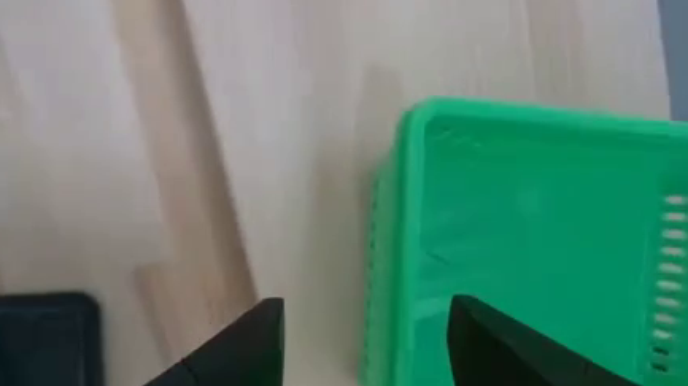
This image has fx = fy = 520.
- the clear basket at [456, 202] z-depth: can't see any clear basket
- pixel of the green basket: [568, 275]
